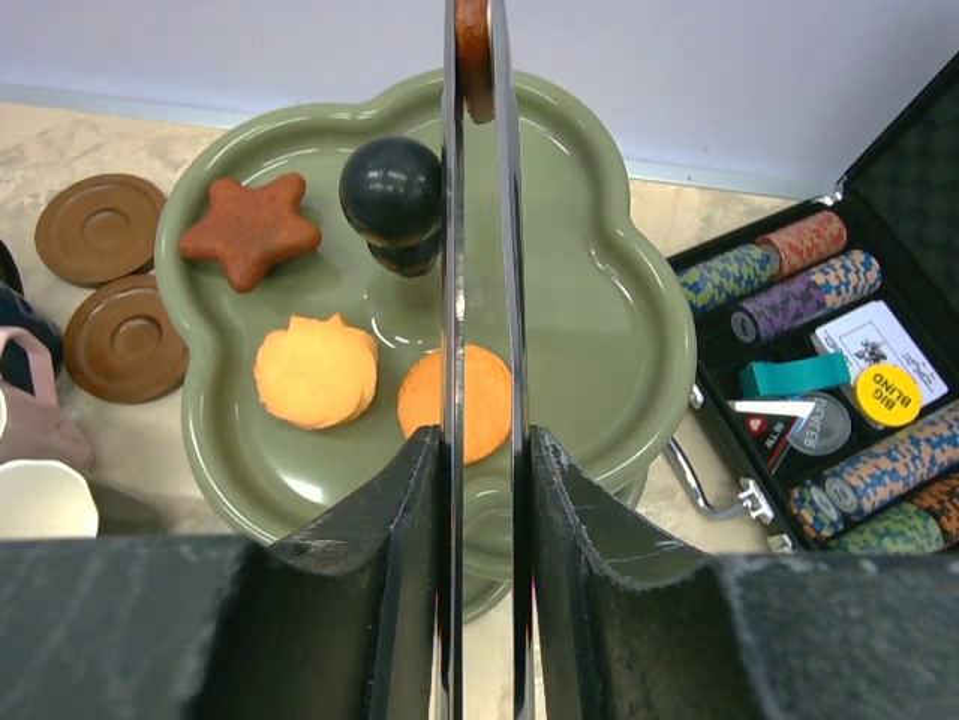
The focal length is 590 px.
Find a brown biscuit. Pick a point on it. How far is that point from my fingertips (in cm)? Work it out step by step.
Where the fingertips would meet: pixel (485, 440), depth ≈ 14.9 cm
Brown biscuit: pixel (255, 228), depth ≈ 21.0 cm
Forward = object depth − fingertip depth = 21.0 − 14.9 = 6.1 cm
Right of the fingertips ≈ -8.3 cm
Down from the fingertips ≈ -6.8 cm
Straight-line distance = √(forward² + right² + down²) = √(6.1² + (-8.3)² + (-6.8)²) = 12.3 cm
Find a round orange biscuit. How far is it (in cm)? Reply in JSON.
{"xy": [487, 408], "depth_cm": 20.1}
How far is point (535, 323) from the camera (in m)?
0.216
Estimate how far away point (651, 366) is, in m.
0.209
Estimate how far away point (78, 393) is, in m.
0.455
